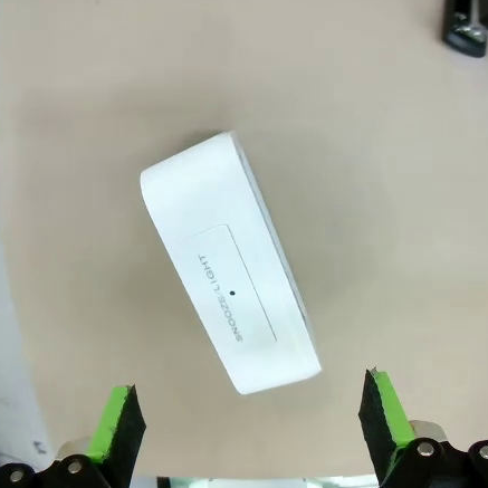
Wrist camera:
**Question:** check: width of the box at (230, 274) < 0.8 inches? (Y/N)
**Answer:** N

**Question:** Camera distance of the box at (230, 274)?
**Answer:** 0.186 metres

